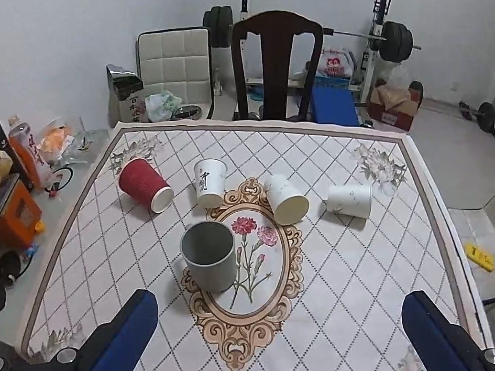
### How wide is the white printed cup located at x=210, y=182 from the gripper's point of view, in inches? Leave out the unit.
2.5

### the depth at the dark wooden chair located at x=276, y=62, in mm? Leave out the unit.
1254

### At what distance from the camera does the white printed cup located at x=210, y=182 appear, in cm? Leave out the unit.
57.5

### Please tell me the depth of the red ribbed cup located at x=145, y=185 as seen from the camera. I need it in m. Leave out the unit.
0.551

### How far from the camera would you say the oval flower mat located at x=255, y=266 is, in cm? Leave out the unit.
52.1

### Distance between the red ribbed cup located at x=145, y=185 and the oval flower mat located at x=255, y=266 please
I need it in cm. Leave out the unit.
27.3

